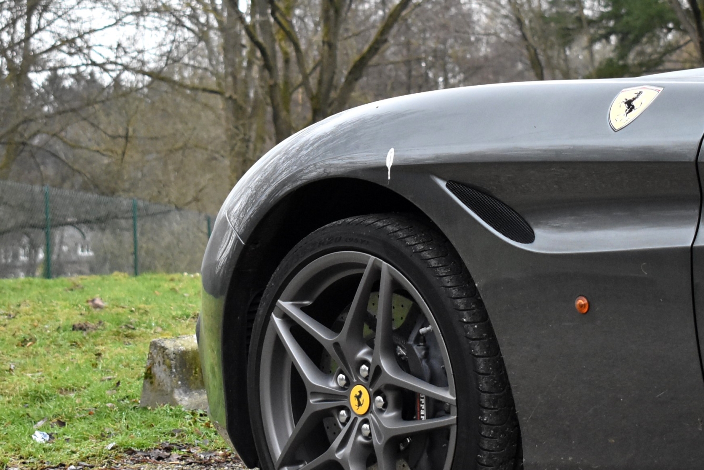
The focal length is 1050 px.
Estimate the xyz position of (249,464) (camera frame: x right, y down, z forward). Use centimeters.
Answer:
(-28, 63, 289)

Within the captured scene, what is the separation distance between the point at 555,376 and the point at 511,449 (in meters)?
0.21

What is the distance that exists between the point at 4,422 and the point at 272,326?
274 centimetres

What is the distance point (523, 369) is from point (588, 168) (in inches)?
17.2

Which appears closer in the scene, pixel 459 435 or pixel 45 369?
pixel 459 435

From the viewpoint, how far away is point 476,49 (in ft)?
95.6

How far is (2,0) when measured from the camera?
55.9ft

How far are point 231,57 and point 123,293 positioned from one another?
11.0 metres

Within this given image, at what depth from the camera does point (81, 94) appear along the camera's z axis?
21255mm

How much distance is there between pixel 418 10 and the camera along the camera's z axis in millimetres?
22496

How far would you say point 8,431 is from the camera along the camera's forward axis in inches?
182

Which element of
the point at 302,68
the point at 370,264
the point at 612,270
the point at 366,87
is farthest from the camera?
the point at 366,87

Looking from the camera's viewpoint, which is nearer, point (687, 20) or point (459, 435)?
point (459, 435)

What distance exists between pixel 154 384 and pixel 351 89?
52.8 feet

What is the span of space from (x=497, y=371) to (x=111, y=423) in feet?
9.72

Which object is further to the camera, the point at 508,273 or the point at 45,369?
the point at 45,369

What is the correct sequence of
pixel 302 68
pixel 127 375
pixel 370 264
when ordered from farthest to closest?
pixel 302 68 → pixel 127 375 → pixel 370 264

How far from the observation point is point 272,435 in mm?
2656

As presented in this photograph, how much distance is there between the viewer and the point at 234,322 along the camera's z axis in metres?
2.85

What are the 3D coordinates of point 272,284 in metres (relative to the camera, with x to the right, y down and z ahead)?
(-0.20, 0.12, 2.66)

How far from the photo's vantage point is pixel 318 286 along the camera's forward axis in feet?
8.52

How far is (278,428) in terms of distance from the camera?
2.66 m

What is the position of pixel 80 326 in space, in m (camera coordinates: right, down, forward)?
(-2.21, 0.75, 8.70)
